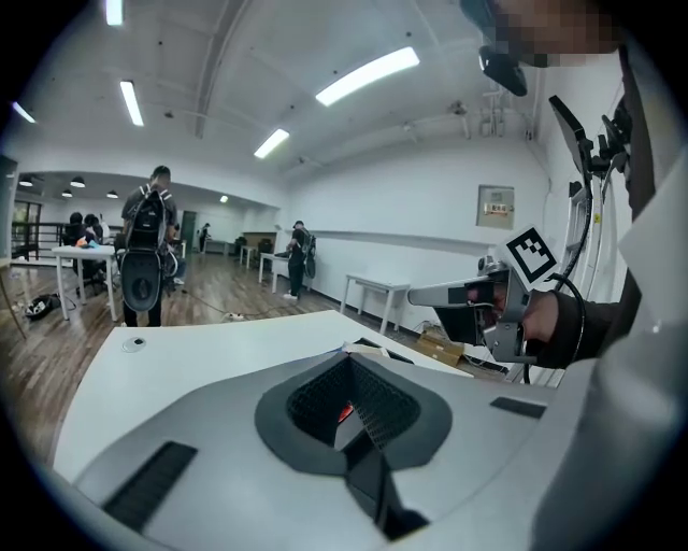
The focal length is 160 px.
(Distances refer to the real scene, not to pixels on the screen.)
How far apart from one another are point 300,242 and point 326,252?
76.3 cm

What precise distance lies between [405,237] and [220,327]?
246.6 cm

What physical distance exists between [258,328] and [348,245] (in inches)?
108.57

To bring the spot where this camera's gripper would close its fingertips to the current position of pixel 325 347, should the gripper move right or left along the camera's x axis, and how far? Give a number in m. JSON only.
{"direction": "left", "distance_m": 0.068}

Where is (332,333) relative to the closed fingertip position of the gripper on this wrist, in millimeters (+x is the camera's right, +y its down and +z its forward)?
(-55, 141, 406)

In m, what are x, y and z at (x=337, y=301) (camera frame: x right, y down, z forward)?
(-0.204, 0.570, 3.289)

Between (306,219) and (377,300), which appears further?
(306,219)

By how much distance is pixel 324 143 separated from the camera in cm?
275.8

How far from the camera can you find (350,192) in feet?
9.75

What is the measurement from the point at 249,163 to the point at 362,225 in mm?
3415

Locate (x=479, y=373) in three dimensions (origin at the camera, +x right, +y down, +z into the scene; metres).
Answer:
(1.572, 1.184, 1.427)

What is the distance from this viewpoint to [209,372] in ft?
0.75

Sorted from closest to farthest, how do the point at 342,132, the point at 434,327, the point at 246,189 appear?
the point at 434,327
the point at 342,132
the point at 246,189

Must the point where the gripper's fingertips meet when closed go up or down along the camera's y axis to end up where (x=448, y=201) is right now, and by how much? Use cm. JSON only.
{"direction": "up", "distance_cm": 103.8}

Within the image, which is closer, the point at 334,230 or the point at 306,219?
the point at 334,230

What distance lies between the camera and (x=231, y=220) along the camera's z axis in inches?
188.21

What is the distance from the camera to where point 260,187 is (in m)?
3.77

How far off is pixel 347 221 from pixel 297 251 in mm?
1107

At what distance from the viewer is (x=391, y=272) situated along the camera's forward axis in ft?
8.31

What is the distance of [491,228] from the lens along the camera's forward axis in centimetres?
157.2

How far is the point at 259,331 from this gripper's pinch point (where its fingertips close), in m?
0.42

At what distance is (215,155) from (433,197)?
4646 millimetres

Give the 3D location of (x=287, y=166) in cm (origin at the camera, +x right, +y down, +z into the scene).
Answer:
(-155.9, -283.0, 368.3)

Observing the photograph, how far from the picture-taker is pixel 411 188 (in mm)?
2234

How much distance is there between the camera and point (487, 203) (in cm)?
158.0

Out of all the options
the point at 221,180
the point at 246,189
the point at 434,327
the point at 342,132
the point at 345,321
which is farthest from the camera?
the point at 246,189

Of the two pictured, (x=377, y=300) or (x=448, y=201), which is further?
(x=377, y=300)
